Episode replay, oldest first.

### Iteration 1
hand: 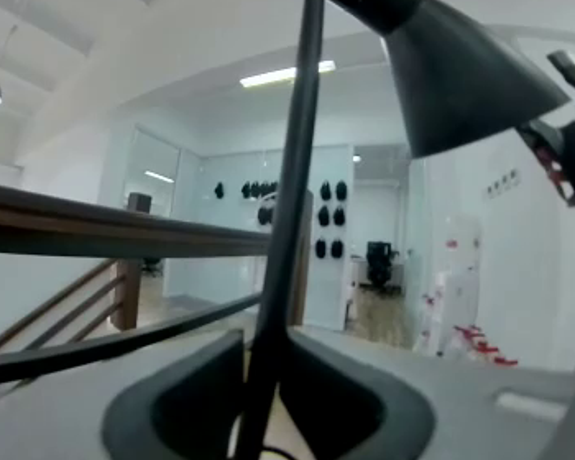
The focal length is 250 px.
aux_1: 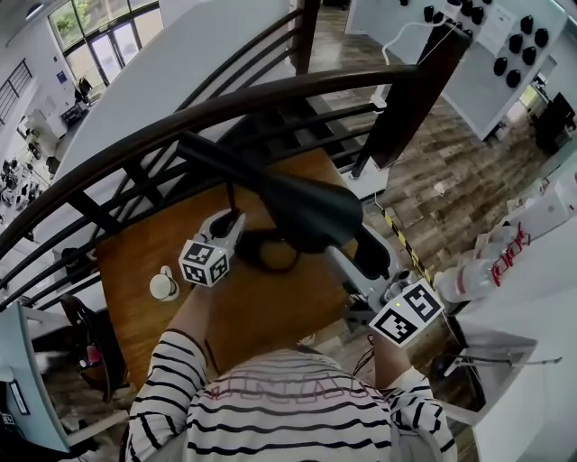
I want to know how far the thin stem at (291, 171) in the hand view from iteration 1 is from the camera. 0.3 feet

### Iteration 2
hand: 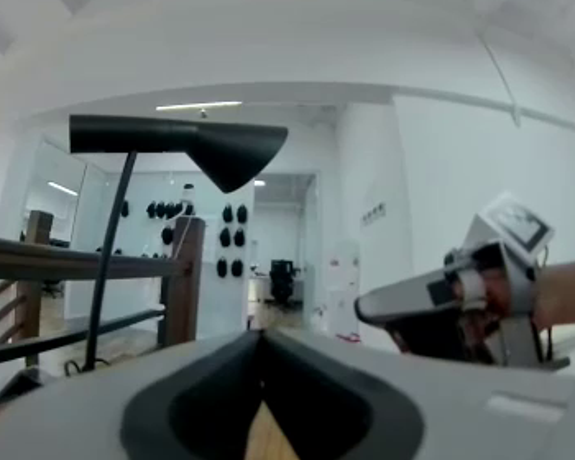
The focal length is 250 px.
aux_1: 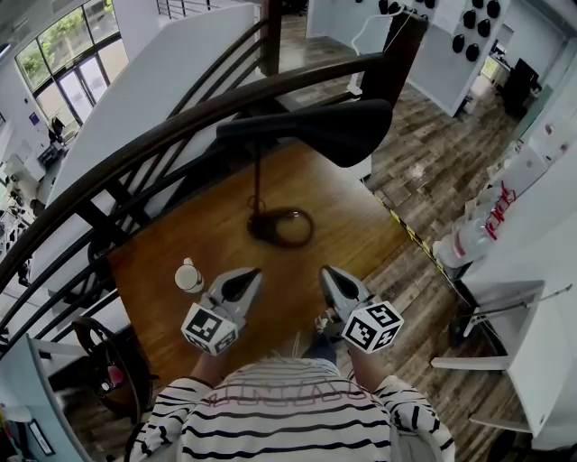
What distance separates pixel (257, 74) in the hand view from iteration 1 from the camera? 5.6 feet
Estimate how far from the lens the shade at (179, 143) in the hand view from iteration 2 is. 1.0 feet
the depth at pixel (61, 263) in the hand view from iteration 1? 4.2 feet
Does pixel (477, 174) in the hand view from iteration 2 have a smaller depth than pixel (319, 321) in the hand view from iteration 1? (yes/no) Yes
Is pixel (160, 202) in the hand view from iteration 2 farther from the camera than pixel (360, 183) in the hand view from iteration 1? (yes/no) No
